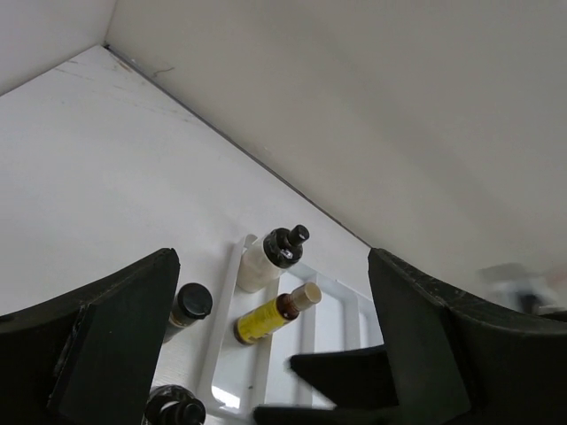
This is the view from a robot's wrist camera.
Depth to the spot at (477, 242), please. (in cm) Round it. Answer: Depth: 86 centimeters.
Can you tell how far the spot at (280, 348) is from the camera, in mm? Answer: Depth: 532 millimeters.
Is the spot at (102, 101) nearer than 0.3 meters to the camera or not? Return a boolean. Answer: false
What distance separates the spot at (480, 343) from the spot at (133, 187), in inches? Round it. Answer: That's roughly 21 inches.
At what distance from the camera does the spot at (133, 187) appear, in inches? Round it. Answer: About 20 inches from the camera.
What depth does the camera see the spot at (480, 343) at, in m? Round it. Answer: Somewhere near 0.06 meters.
